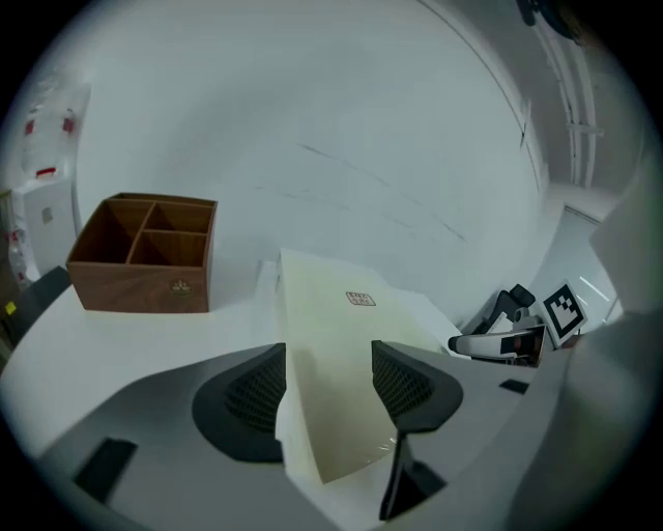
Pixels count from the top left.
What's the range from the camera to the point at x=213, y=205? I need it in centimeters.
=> Its depth is about 23.3 cm.
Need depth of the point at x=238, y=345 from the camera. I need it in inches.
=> Its depth is about 6.7 in.
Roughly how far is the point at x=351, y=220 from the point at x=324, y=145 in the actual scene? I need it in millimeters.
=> Approximately 275 mm.
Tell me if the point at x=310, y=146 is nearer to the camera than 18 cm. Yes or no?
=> no
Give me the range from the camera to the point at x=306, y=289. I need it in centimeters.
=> Close to 22.2 cm.
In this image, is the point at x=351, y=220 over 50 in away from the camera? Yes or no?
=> no
